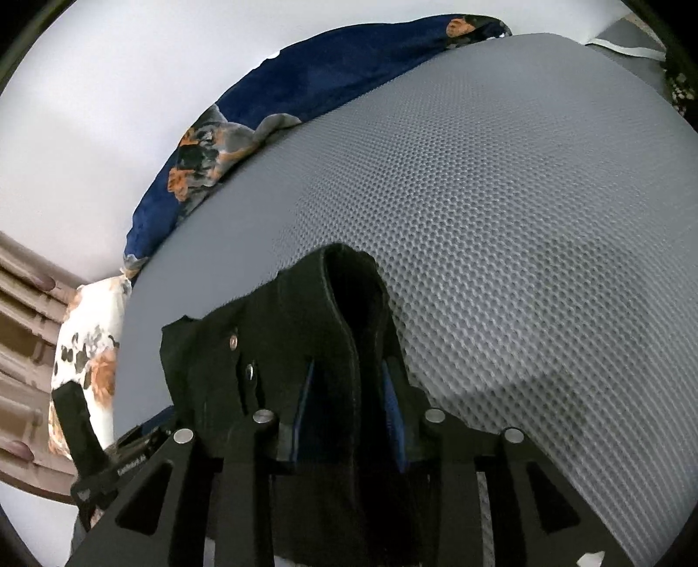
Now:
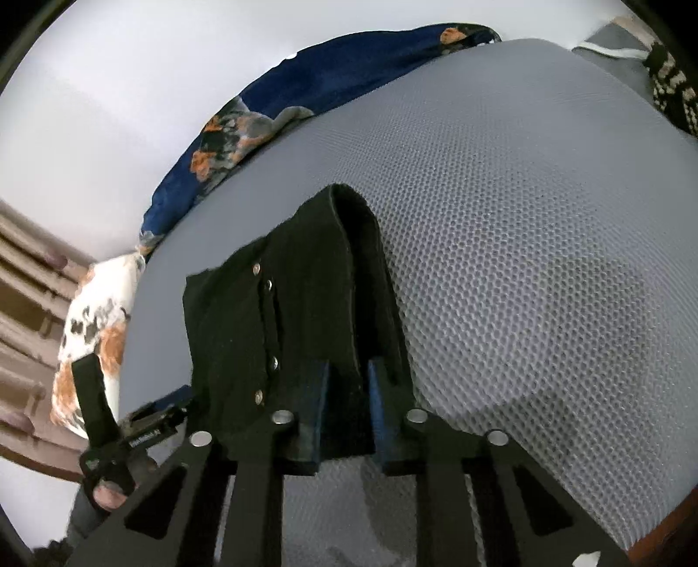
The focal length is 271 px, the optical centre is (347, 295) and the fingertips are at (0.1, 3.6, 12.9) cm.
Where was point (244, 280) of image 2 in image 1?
[221, 351]
